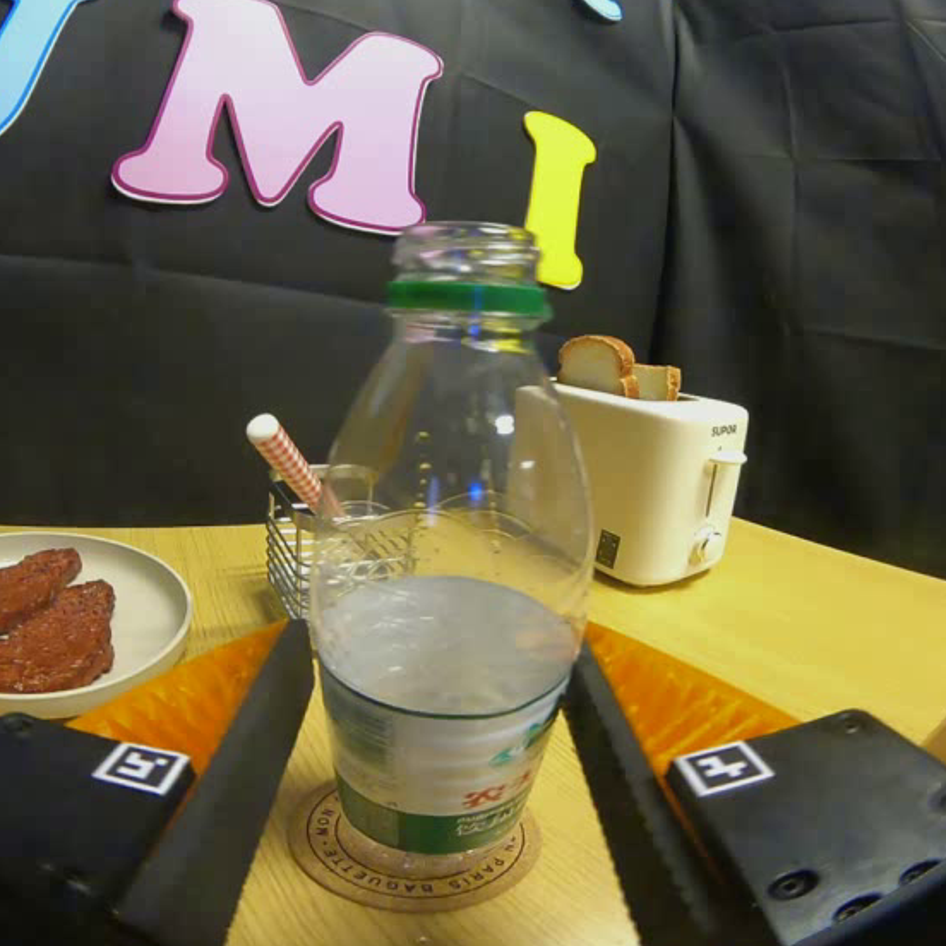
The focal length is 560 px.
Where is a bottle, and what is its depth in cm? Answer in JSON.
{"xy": [453, 562], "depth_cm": 9.8}
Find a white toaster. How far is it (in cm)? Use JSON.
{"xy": [665, 448], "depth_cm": 38.3}
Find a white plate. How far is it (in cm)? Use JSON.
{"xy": [139, 645], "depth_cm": 24.8}
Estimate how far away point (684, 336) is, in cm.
97.2
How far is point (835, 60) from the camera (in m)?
0.729
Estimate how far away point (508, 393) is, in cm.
10.2
